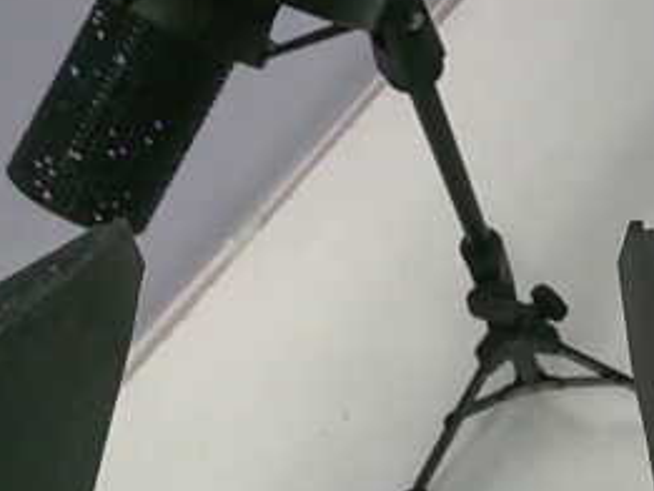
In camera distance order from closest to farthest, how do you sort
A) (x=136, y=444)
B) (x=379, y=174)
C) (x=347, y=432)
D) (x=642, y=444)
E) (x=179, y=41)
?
(x=179, y=41)
(x=642, y=444)
(x=347, y=432)
(x=136, y=444)
(x=379, y=174)

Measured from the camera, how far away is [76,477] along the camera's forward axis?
0.133 metres

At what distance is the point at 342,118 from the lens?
2.320 feet

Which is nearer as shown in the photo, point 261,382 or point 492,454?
point 492,454

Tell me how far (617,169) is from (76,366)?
53.3 centimetres

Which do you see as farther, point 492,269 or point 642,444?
point 642,444

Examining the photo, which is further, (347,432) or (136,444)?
(136,444)

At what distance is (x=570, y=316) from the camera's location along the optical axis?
57.3 centimetres

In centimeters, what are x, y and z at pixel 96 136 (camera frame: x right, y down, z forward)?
(-5.5, -2.7, 24.1)

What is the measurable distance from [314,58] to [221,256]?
0.149 m

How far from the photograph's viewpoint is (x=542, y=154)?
63.8 centimetres

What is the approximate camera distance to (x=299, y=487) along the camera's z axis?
22.73 inches

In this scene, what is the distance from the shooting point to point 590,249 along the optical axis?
591 millimetres

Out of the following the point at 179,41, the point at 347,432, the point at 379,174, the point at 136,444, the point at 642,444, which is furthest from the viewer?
the point at 379,174

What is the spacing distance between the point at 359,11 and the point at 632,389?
1.097 ft

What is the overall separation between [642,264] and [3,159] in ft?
1.494

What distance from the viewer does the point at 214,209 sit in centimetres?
67.1

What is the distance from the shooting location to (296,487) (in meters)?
0.578

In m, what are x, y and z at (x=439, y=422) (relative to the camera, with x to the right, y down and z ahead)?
(0.065, 0.099, 0.568)

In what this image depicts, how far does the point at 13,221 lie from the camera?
55.9 centimetres

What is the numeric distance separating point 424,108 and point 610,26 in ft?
1.263

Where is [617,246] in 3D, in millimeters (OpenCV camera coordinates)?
(176, 1, 586)

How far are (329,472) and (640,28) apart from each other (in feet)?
1.200
